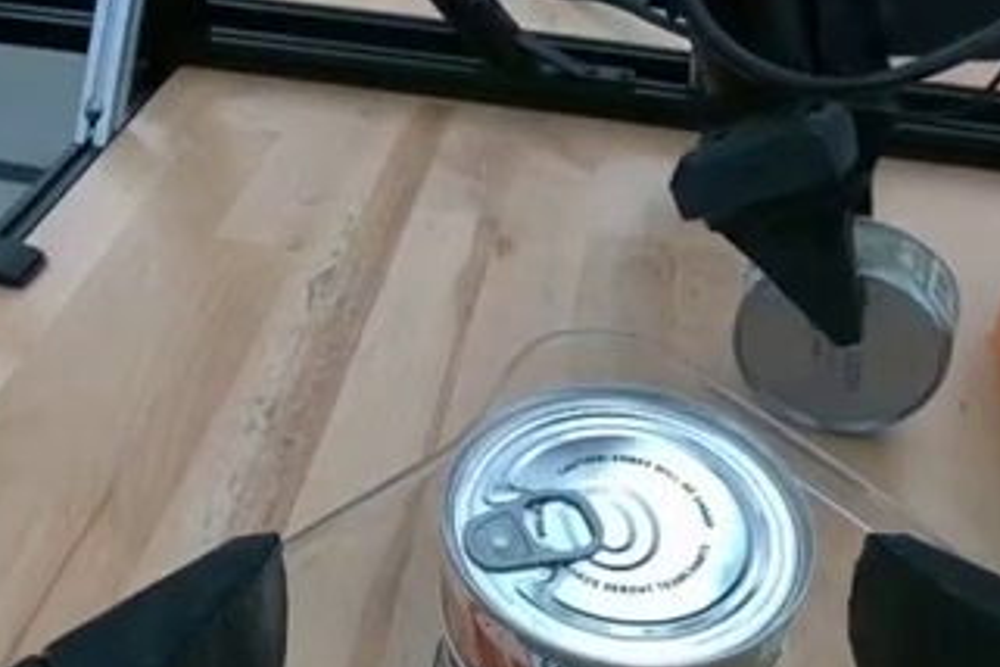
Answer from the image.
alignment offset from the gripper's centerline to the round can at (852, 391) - Right 14.5 centimetres, then down 8.4 centimetres
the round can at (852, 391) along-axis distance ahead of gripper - 28.9 centimetres
